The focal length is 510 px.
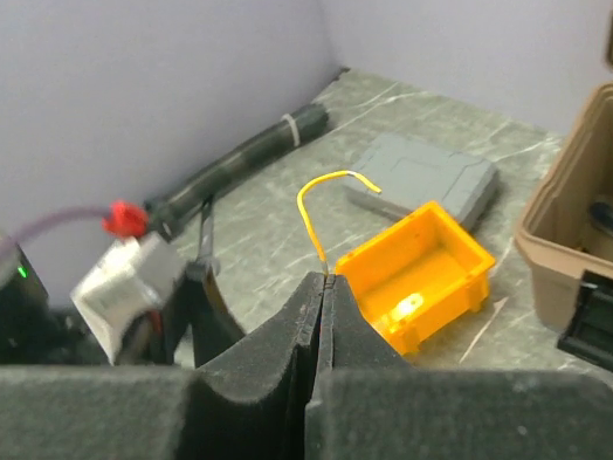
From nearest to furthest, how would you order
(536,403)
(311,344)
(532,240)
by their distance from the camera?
(536,403)
(311,344)
(532,240)

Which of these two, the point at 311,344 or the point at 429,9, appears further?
the point at 429,9

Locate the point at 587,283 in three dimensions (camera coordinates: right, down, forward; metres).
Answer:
(0.240, 0.046, 0.415)

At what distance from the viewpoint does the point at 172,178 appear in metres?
0.874

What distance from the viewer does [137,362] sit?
0.317 meters

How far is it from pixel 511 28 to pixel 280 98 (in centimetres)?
44.3

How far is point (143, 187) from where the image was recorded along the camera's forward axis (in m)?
0.845

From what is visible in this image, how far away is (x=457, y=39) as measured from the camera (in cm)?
73.9

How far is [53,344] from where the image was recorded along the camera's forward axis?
33.6 cm

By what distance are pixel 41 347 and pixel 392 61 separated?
739mm

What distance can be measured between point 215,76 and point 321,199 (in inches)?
10.80

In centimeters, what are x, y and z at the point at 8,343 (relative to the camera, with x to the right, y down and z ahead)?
(-17.4, 6.6, 31.1)

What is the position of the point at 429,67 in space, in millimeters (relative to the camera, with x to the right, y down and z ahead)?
(206, -271, 826)

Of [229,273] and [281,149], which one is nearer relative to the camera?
[229,273]

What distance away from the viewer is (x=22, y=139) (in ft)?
2.282

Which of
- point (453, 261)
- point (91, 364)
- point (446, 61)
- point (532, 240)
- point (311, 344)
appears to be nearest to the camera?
point (311, 344)

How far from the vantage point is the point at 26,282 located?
30.9 cm

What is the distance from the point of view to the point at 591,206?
0.590m

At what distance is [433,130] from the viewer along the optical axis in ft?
2.631

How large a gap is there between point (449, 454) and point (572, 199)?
557 mm

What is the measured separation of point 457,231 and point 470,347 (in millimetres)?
134

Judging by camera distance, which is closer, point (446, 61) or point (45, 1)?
point (45, 1)

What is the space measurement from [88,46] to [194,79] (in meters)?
0.170
